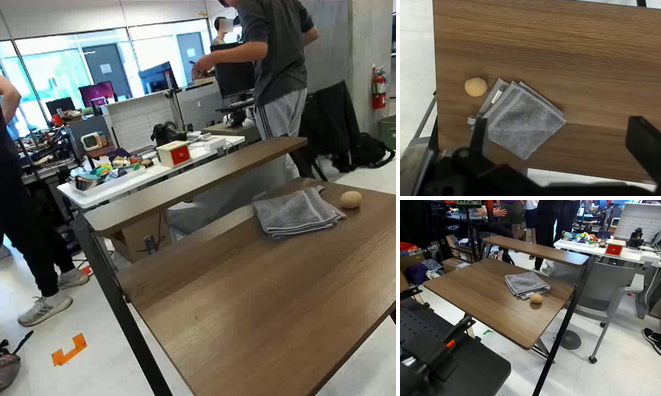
nearer the camera? the folded grey cloth near x=523, y=119 or the spot at pixel x=635, y=10
The spot at pixel x=635, y=10.
From the camera, how far is the brown bench near x=588, y=52? No need to be exact.
567 millimeters.
How much distance separates the camera from the spot at pixel x=553, y=118? No need to be exact.
640 millimeters.
need distance the folded grey cloth near x=523, y=119 to the spot at pixel x=452, y=54
No need to be exact.
234 millimeters.
How far apart, point to point, are the brown bench near x=588, y=52 and the spot at pixel x=593, y=60? No need to be exact.
21 millimeters.
What's the distance from my viewpoint to the spot at pixel x=539, y=192? No need to be exact.
84 millimeters.
I want to know how far the spot at pixel x=459, y=146 is from the camera. No need to be exact.
699 millimeters.
